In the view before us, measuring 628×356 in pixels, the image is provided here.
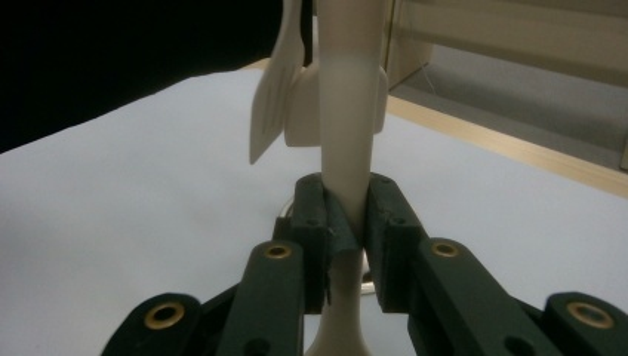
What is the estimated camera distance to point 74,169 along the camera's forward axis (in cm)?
40.6

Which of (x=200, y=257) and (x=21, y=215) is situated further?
(x=21, y=215)

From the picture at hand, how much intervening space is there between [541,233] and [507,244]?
4.1 centimetres

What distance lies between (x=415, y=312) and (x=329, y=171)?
0.041 meters

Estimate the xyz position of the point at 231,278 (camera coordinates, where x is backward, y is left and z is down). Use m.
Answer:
(-0.292, 0.075, 0.091)

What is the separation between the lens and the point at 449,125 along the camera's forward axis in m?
0.493

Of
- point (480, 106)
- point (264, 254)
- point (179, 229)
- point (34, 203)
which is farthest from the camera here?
point (480, 106)

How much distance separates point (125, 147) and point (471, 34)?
4.971ft

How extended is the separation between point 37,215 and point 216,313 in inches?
15.92

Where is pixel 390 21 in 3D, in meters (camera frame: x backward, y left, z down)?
(-1.633, -0.389, -0.796)

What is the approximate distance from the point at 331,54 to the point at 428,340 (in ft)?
0.212

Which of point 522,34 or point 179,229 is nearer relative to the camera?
point 179,229

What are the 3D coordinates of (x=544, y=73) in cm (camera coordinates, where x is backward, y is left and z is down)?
(-201.5, -145.4, -66.0)

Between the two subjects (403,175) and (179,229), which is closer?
(179,229)

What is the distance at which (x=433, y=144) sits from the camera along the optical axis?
0.431m

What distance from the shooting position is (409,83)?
194.9cm

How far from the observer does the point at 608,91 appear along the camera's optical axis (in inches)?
72.20

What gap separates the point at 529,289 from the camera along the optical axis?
0.902 ft

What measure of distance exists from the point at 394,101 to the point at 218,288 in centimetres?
41.4

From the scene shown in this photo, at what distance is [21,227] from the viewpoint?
0.339 m

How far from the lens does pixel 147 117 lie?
0.493m

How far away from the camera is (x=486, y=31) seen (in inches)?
54.75

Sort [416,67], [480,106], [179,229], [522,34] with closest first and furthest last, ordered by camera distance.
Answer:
[179,229] < [522,34] < [480,106] < [416,67]
